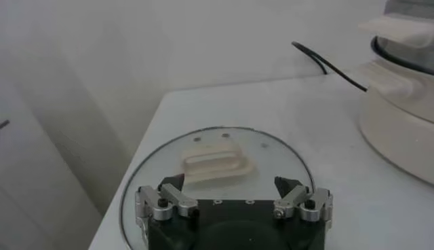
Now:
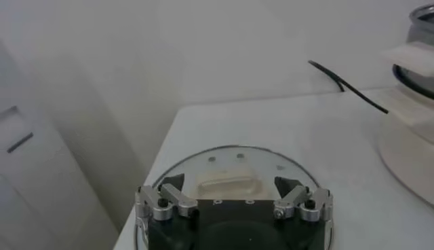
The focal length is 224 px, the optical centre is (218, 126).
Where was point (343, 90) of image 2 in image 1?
[326, 73]
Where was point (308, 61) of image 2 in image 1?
[292, 42]
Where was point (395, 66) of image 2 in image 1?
[373, 39]
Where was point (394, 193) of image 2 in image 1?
[373, 164]
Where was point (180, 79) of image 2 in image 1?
[164, 64]
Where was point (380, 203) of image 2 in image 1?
[359, 173]
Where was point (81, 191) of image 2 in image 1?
[64, 181]
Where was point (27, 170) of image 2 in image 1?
[3, 159]
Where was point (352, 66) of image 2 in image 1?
[334, 48]
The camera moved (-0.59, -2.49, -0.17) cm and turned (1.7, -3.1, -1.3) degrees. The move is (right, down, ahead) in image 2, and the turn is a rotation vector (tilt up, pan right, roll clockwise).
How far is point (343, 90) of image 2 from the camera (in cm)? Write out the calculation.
Match in image 1: (326, 73)
Lens distortion: small
With the camera's turn undone = (326, 73) rotated by (-1.7, 3.1, 1.3) degrees = (342, 81)
Disparity in y = 81 - 90 = -9 px, too small to triangulate
Depth ~ 60.0 cm
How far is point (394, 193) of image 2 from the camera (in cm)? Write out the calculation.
Match in image 1: (373, 164)
Lens distortion: small
With the camera's turn undone = (373, 164) rotated by (-1.7, 3.1, 1.3) degrees = (392, 176)
Disparity in y = 176 - 193 = -17 px
Pixels from centre = 176 - 126 = 50 px
Depth = (focal length * move down - pixels from centre * move ahead) / disparity = (224 * (-2.49) - 50 * (-0.17)) / (-17) = (-557.76 - (-8.5)) / (-17) = -549.26 / (-17) = 32.3 cm
